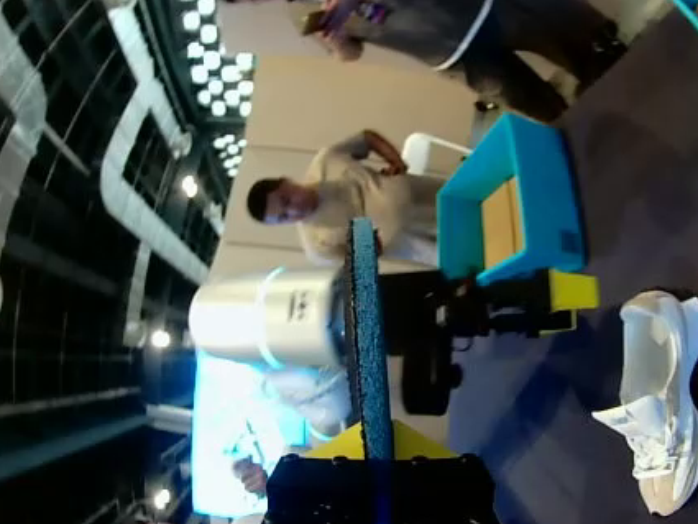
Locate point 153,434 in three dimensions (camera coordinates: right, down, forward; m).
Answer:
(-3.666, 3.000, 5.011)

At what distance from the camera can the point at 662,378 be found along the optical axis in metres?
0.276

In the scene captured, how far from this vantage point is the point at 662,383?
27.5 centimetres

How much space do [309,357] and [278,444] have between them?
1703 mm

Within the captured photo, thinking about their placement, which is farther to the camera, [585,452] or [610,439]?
[585,452]

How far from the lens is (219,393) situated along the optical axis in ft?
5.687

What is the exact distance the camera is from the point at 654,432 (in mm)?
216

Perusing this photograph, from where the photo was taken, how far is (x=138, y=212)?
4.663 meters

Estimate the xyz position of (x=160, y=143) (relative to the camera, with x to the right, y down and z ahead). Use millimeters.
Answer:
(-3117, -1990, 4857)

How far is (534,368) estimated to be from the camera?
604mm

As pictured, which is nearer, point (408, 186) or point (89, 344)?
point (408, 186)

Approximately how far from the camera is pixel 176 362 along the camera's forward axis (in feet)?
18.972

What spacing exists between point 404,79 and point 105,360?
561.9cm

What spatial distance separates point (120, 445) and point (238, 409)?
4.769 metres

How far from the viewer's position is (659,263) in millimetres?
340

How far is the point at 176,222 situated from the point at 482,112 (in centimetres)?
525.9

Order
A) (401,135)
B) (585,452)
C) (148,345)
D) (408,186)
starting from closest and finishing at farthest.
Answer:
(585,452), (408,186), (401,135), (148,345)

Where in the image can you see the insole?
[367,368]
